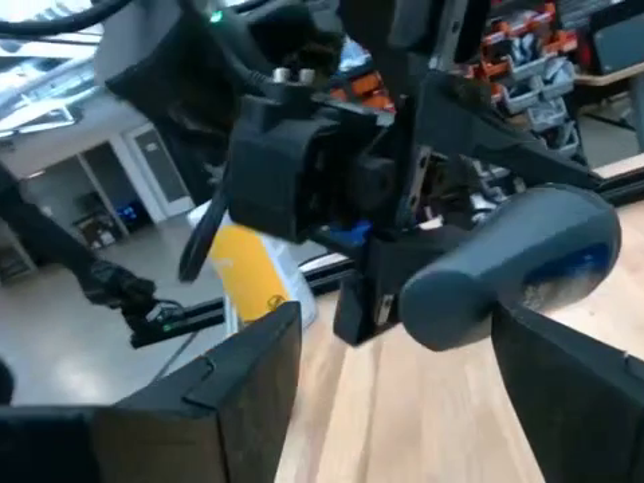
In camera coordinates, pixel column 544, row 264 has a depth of 0.12 meters.
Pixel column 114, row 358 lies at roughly 3.23 meters from the camera.
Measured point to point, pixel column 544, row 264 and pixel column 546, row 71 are 2.18 meters apart.
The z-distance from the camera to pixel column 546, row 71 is 1.91 meters.
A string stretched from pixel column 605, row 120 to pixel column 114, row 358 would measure 4.20 meters.
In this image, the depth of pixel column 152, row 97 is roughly 0.20 meters.
